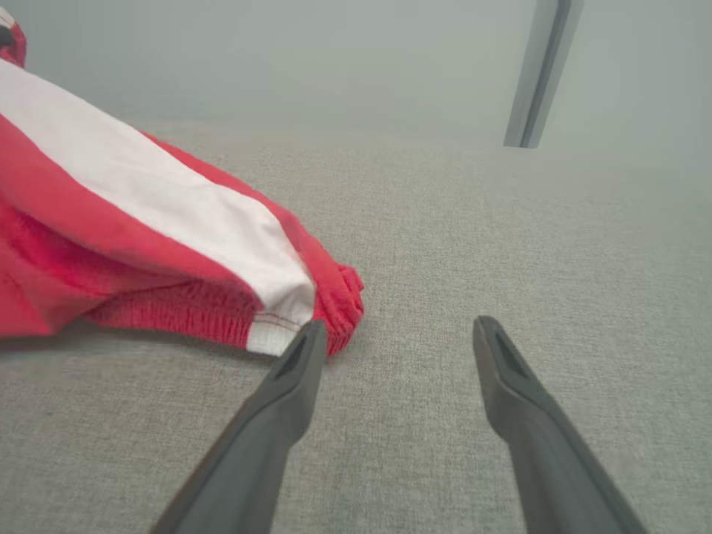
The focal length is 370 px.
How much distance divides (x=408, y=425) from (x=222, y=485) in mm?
108

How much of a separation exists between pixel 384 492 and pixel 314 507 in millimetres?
26

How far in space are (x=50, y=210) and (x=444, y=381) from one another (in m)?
0.174

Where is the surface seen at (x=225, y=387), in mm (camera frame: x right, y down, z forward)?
(-57, 53, 167)

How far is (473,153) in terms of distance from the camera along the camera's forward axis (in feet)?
1.147

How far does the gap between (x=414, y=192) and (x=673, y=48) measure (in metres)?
0.547

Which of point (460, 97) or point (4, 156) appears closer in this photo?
point (4, 156)

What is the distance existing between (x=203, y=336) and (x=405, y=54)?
1.820 feet

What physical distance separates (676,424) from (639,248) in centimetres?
13.6

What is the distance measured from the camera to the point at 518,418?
7.5 centimetres

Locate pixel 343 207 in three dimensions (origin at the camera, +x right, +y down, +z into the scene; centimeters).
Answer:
(-0.9, -4.2, 26.5)

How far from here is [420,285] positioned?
21.0cm

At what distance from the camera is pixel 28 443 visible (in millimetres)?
153

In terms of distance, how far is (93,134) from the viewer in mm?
169

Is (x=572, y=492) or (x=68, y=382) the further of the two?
(x=68, y=382)

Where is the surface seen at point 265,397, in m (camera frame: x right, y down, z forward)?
(-0.019, 0.027, 0.079)

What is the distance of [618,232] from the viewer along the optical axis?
0.253 m

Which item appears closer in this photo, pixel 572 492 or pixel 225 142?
pixel 572 492

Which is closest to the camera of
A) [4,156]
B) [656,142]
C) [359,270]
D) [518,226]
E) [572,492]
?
[572,492]

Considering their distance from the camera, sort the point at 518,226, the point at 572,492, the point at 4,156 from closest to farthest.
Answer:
the point at 572,492 < the point at 4,156 < the point at 518,226

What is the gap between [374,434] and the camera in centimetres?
15.2

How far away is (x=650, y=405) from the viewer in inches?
6.17

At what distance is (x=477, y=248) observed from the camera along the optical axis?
23.6cm
